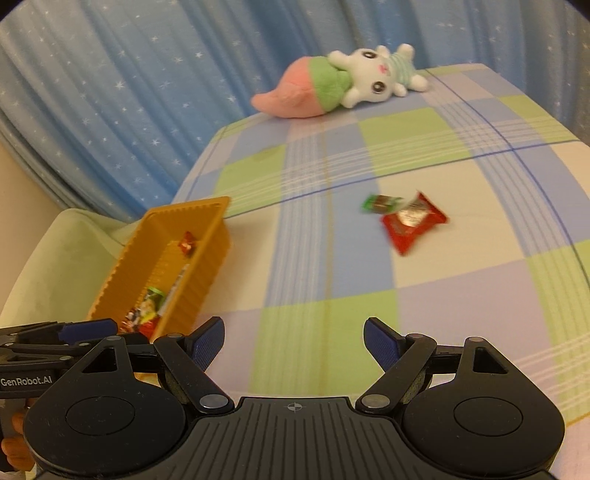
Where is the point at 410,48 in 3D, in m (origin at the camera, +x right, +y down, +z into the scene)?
(0.240, -0.428, 0.411)

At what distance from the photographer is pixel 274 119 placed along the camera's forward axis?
62.5cm

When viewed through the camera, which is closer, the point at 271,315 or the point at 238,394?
the point at 238,394

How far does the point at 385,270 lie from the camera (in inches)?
10.86

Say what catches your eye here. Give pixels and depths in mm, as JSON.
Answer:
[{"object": "small green-and-brown wrapped candy", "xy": [382, 204], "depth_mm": 312}, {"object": "pale green cushion", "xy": [69, 251], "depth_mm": 915}, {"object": "flat red foil snack packet", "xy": [412, 223], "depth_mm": 264}]

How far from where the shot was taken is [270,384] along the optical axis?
252 mm

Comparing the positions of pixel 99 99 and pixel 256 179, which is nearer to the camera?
pixel 256 179

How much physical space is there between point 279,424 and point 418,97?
587mm

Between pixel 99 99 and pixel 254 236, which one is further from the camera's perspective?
pixel 99 99

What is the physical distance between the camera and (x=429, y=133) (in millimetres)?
371

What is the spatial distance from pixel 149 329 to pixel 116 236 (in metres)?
1.031

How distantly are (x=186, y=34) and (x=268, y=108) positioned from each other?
37.0 centimetres

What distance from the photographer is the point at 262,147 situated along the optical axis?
0.554 metres

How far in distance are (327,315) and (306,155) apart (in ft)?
0.985

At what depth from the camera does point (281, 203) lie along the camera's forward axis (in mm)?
412

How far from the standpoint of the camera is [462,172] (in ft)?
0.997

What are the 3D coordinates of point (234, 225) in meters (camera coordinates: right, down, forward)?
(-0.094, -0.048, 0.428)

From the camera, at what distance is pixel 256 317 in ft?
1.009
